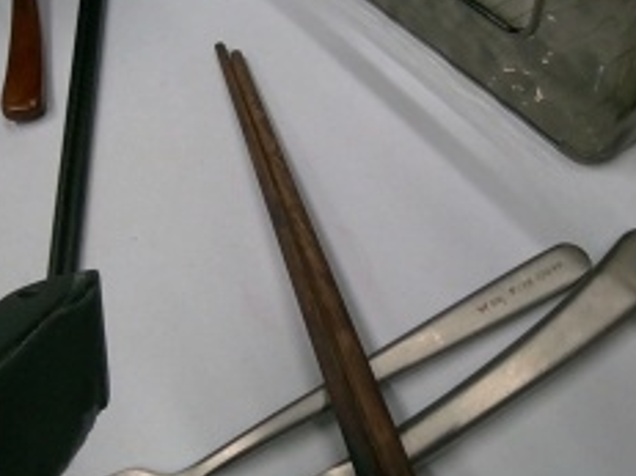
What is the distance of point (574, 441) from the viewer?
0.480 feet

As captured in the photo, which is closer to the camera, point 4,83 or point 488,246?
point 488,246

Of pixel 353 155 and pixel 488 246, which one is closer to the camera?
pixel 488 246

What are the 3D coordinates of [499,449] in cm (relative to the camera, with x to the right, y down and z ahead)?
(4.5, 5.3, 14.8)

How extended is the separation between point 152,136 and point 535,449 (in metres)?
0.166

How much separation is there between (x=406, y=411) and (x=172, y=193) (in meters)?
0.108

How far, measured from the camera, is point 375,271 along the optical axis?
18.0 centimetres

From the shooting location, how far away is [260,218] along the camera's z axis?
0.644ft

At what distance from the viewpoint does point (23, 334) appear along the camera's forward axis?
68 millimetres

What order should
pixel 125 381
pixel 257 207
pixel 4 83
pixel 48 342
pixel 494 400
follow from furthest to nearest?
pixel 4 83 > pixel 257 207 > pixel 125 381 > pixel 494 400 > pixel 48 342

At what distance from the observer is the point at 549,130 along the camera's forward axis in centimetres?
19.5

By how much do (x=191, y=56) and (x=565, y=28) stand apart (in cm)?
14.6

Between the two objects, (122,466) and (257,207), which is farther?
(257,207)

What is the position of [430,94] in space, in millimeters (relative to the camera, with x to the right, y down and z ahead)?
(41, -52, 218)

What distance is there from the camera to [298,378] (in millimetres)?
165

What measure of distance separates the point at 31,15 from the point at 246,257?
166 mm

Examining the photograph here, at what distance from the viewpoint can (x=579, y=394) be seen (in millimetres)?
152

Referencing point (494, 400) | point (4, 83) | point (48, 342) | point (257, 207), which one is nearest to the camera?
point (48, 342)

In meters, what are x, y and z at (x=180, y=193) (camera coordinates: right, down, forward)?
(-0.047, -0.015, 0.207)

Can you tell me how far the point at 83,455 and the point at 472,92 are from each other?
0.172m

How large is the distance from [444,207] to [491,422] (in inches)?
2.70

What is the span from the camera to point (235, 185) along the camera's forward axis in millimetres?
206

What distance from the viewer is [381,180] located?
19.9cm
